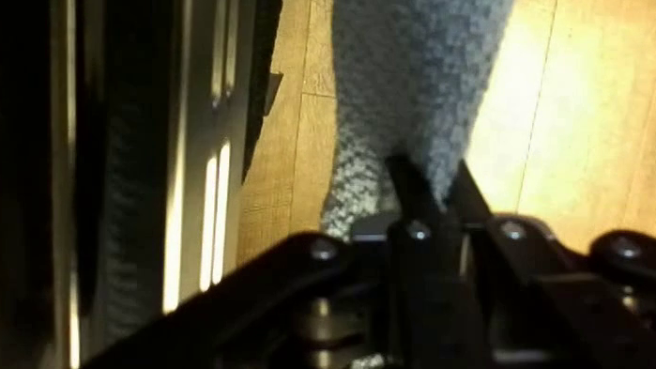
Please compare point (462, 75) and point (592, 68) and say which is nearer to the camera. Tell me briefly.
Point (462, 75) is closer.

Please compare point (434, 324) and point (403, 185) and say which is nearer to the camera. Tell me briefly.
Point (434, 324) is closer.

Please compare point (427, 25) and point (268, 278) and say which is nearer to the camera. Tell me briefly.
Point (268, 278) is closer.

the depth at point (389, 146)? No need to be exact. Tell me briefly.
Roughly 173 millimeters from the viewpoint.

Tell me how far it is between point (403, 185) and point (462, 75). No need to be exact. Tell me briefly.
Around 32 millimeters.

